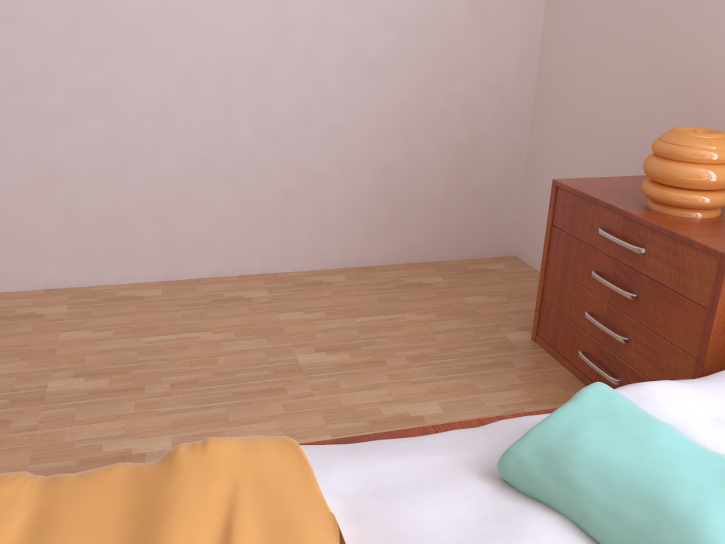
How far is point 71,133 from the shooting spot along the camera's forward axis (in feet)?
8.99

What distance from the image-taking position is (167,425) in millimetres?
2016

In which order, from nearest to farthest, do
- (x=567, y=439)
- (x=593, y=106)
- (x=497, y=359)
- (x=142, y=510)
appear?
(x=142, y=510)
(x=567, y=439)
(x=497, y=359)
(x=593, y=106)

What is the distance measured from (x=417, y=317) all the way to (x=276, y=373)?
0.71 metres

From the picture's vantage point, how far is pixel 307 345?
2.52 metres

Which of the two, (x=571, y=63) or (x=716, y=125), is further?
(x=571, y=63)

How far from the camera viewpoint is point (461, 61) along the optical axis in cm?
310

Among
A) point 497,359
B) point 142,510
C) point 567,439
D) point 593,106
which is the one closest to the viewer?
point 142,510

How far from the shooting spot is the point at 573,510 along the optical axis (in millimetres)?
1200

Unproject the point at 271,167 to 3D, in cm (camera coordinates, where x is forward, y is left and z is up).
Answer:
(302, 40, 46)

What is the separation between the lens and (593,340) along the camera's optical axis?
2268 mm

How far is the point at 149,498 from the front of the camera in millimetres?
1219

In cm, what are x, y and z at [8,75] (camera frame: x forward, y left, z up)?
(261, 135, 74)

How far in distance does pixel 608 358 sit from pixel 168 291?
1.79m

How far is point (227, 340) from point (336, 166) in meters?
1.00

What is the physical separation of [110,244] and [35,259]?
0.30 m

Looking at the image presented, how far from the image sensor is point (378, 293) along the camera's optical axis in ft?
9.89

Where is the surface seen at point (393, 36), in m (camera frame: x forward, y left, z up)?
(2.98, -0.13, 1.01)

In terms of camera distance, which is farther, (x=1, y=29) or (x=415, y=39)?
(x=415, y=39)

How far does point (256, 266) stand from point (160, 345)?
779 millimetres

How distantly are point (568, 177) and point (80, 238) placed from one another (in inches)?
83.3

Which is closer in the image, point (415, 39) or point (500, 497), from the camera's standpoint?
point (500, 497)

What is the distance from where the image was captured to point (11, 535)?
1136mm
